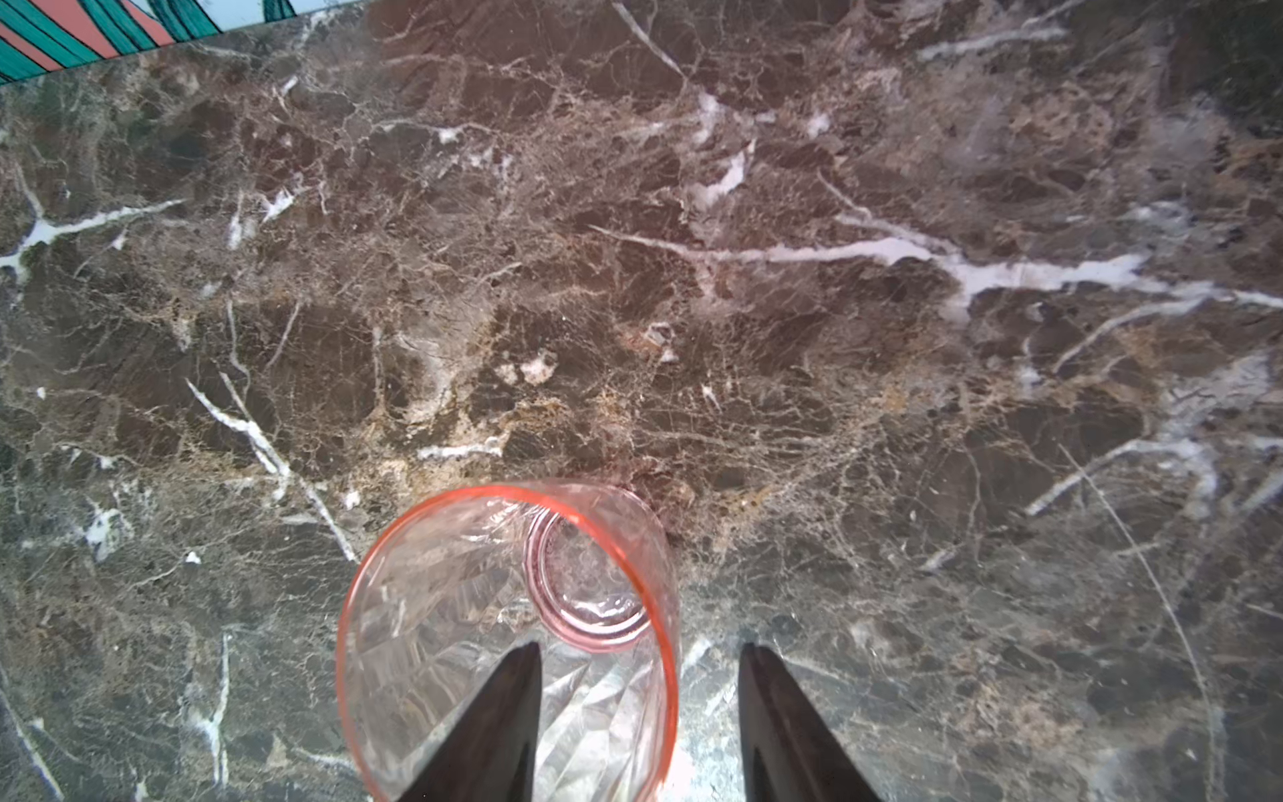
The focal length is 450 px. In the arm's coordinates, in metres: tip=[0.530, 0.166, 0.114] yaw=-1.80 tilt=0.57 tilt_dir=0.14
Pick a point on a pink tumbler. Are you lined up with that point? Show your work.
Pink tumbler: at (506, 625)
Where the gripper would land: (682, 562)
Error right in the image ≈ -0.078 m
Error up in the image ≈ -0.028 m
Image right, in the arm's axes = (cos(yaw), sin(yaw)) = (cos(-1.80), sin(-1.80)) = (-0.227, -0.974)
Image up, in the arm's axes = (-sin(yaw), cos(yaw)) = (0.974, -0.227)
Move = error right · image right + error up · image up = -0.078 · (-0.227, -0.974) + (-0.028) · (0.974, -0.227) = (-0.010, 0.082) m
New position = tip + move = (0.530, 0.166) + (-0.010, 0.082) = (0.520, 0.248) m
Distance to move = √((-0.010)² + 0.082²) = 0.083 m
Lined up (within 0.02 m)? 0.083 ≥ 0.02, so no
